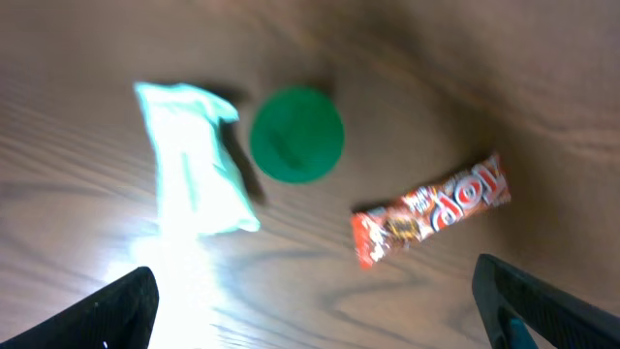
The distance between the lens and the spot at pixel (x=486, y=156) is 33 cm.
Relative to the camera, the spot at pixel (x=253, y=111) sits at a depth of 28 cm.
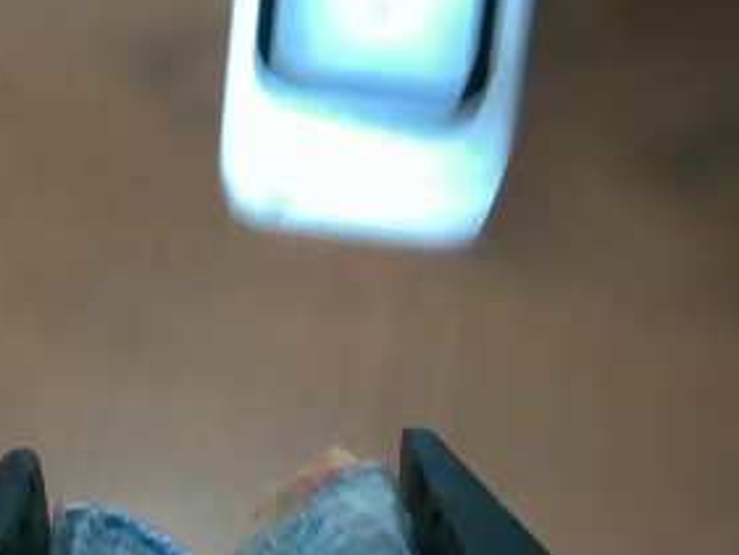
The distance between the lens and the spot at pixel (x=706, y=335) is 32 cm.
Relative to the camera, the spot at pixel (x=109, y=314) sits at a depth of 31 cm.
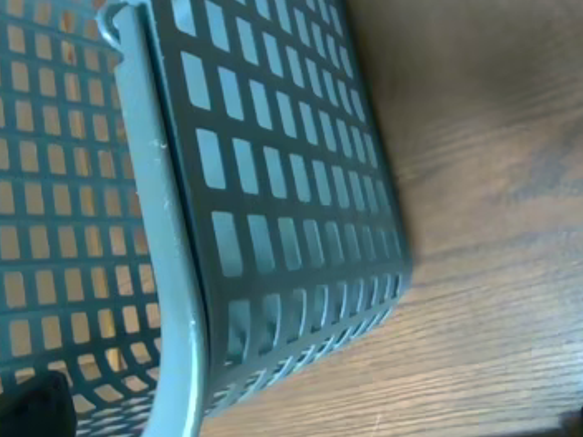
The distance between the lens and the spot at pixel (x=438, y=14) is 41 cm.
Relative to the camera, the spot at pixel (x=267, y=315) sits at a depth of 20 cm.
